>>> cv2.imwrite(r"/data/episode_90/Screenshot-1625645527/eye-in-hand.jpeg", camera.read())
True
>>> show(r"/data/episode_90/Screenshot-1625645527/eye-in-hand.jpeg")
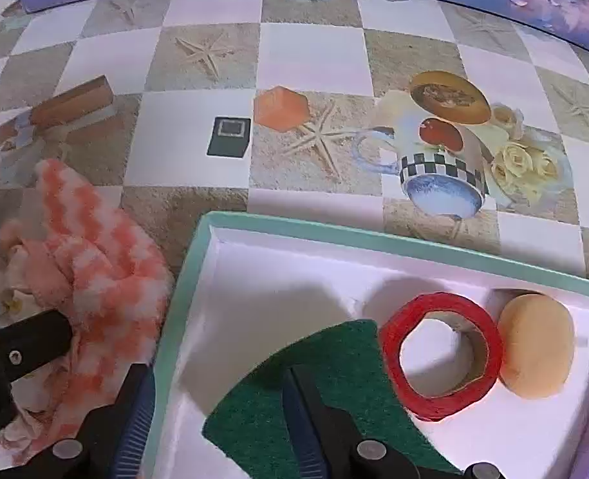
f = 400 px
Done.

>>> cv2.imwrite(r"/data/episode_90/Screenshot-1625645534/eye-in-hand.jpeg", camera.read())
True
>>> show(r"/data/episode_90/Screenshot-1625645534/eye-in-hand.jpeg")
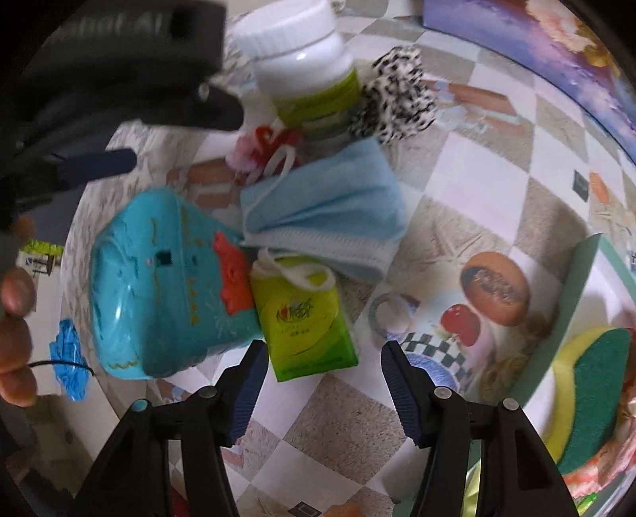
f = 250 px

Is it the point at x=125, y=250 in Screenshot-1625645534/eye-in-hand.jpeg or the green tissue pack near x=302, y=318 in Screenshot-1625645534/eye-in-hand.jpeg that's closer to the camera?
point at x=125, y=250 in Screenshot-1625645534/eye-in-hand.jpeg

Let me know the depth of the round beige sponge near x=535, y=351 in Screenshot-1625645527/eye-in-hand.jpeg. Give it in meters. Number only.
0.15

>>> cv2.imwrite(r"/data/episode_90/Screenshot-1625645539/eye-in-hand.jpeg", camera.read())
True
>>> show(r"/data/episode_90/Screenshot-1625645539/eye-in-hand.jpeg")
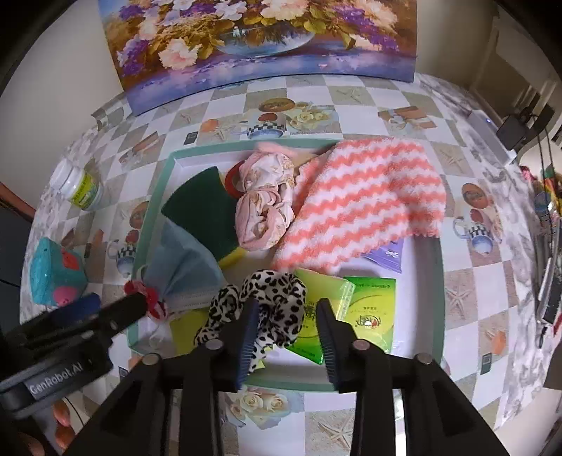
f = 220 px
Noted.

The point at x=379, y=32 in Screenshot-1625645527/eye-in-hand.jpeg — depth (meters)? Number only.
0.23

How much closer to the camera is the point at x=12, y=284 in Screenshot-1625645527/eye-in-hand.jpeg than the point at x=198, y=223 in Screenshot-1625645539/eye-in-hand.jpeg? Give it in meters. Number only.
0.05

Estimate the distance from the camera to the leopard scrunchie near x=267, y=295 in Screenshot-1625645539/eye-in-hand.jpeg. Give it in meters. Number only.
0.14

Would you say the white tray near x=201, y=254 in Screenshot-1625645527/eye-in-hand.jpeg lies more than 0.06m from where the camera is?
Yes

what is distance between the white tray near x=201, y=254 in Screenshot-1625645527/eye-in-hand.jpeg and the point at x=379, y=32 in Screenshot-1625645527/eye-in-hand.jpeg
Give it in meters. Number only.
0.19

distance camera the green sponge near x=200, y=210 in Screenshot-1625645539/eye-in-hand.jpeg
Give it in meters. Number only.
0.19

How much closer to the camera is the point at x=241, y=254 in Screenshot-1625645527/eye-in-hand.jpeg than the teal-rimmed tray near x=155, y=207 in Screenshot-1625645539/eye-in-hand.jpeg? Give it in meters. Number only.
0.03

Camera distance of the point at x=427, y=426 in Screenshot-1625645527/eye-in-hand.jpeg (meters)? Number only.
0.16

